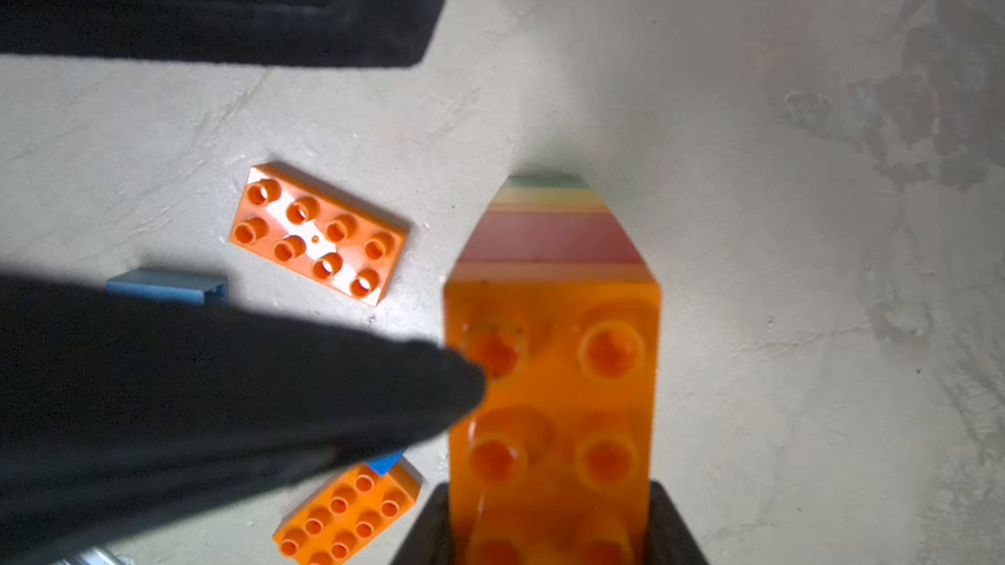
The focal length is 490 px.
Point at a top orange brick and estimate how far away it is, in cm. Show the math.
Pixel: (292, 225)
Edge pixels: (298, 273), (333, 196)
Apparent span = √((333 − 298)² + (273 − 196)²) = 85 px
Actual span ≈ 3.4 cm
Depth = focal length × actual span / apparent span = 490 × 3.4 / 85 = 19.6 cm
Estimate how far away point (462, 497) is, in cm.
7.8
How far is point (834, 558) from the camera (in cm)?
24.8
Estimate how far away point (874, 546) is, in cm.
24.7
